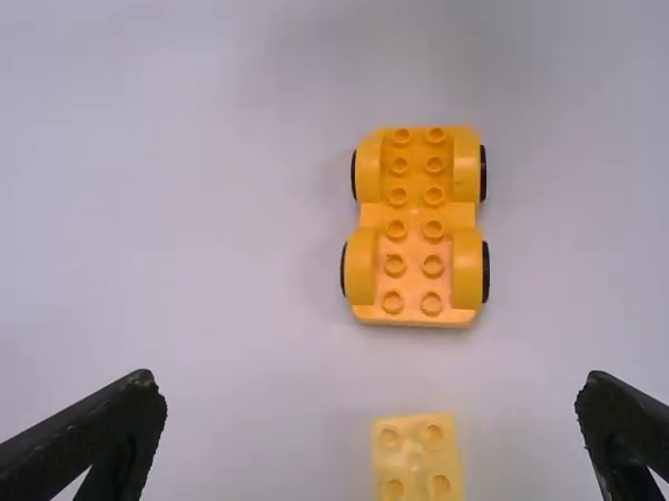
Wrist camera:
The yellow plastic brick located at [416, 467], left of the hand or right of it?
right
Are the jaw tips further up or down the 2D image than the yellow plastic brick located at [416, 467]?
up
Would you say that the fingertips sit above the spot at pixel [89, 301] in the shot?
no
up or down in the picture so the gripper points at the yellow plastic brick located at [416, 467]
down
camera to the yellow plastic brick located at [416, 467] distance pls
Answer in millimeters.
roughly 154 mm
